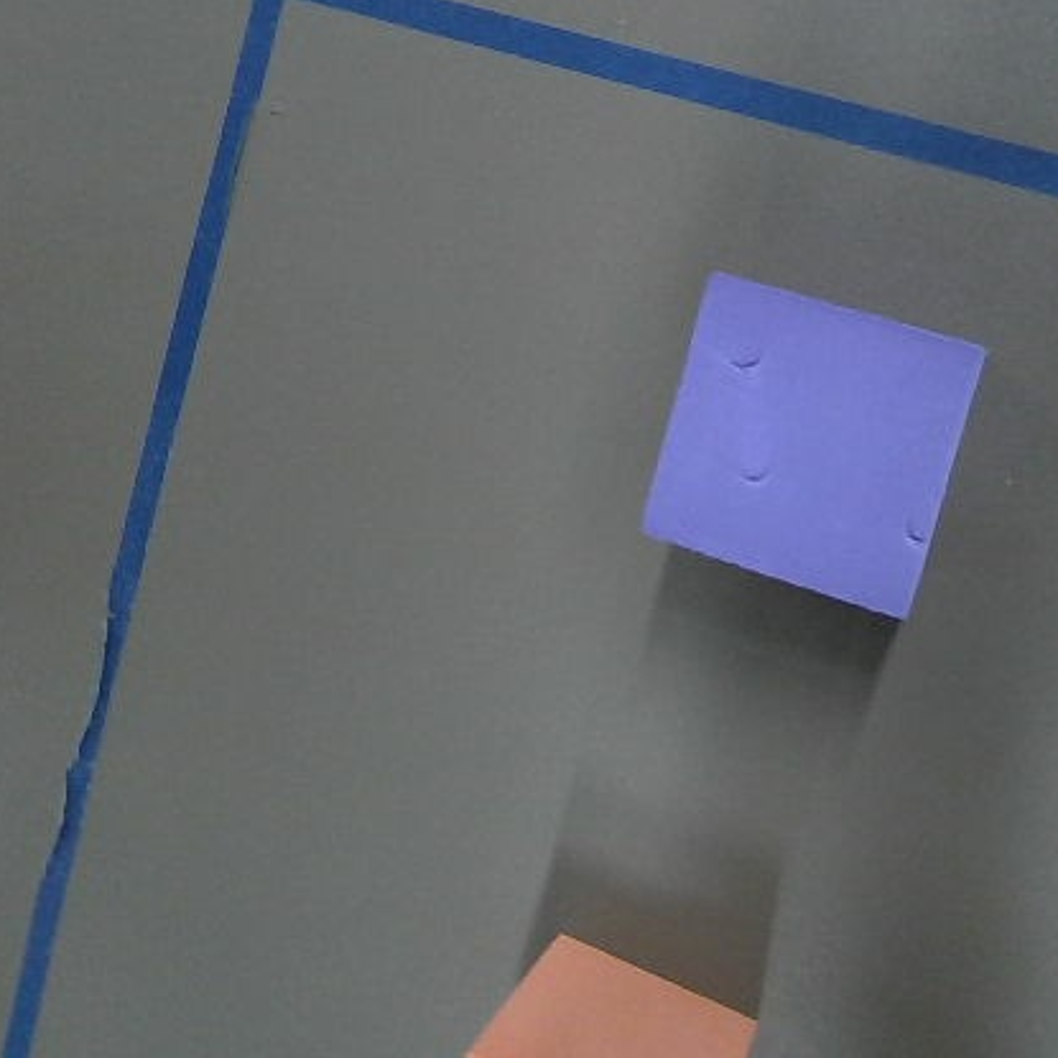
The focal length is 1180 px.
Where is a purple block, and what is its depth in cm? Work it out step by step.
Location: (817, 421)
Endpoints: (675, 406), (947, 484)
Size in pixels = sqrt((947 - 675)**2 + (484 - 406)**2) = 283 px
True size ~ 6.0 cm
Distance from the camera = focal length * true size / size in pixels = 1180 * 6.0 / 283 = 25.0 cm
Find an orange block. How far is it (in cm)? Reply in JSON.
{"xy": [585, 1005], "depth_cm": 30.5}
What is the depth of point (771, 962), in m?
0.32
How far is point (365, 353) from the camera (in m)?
0.34
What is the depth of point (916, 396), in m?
0.24
